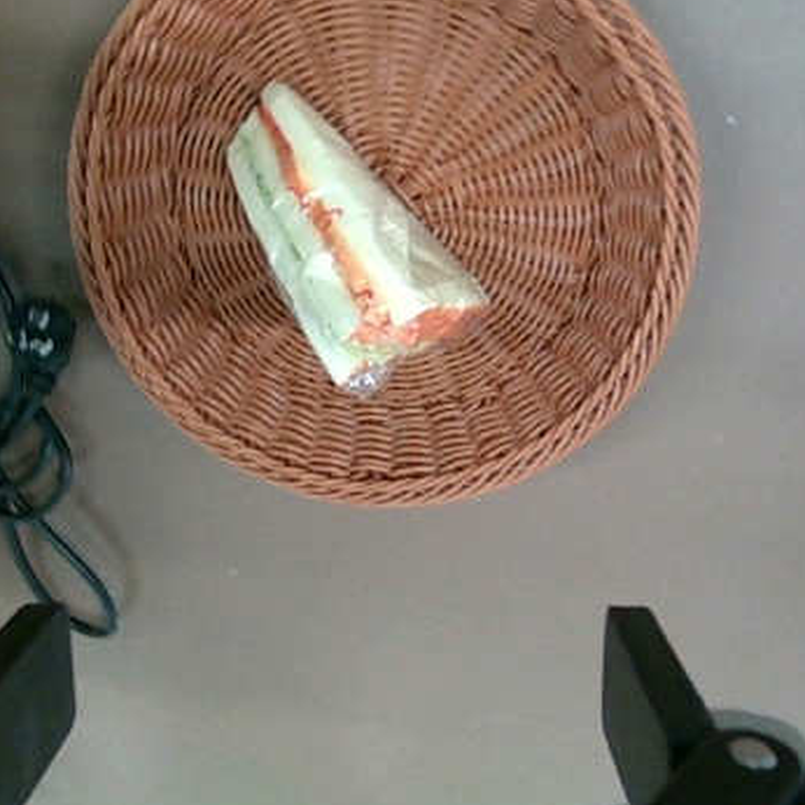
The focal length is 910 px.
<question>How much further along its pointing direction must the tool tip go to reach the level of the sandwich near (353, 243), in cm? Reply in plain English.</question>
<answer>22.1 centimeters.</answer>
<question>If you want to line up with the basket near (591, 64), is it a left or a right move? Reply in plain English.</question>
<answer>Easy: right.</answer>
<question>What vertical jog, in the end effector's frame, puts the fingertips in line with the sandwich near (353, 243), in cm? Reply in plain English.</question>
<answer>You need 5.2 centimeters up.</answer>
<question>vertical offset of the basket near (591, 64) from the tool axis in the end effector's frame, in cm? Reply in plain English.</question>
<answer>Jog 12.9 centimeters up.</answer>
<question>How far is the basket near (591, 64) beyond where the jaws currently end, along the gripper axis, in cm? Reply in plain English.</question>
<answer>Looks like 27.0 centimeters.</answer>
